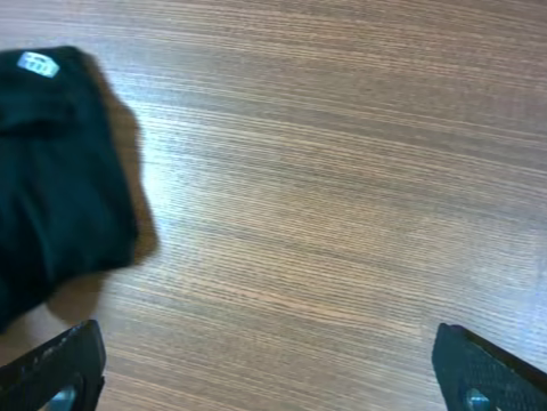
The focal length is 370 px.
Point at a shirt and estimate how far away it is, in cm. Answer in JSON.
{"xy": [19, 171], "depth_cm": 27.7}
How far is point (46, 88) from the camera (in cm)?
29.8
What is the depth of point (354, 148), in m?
0.296
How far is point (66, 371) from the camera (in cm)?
7.7
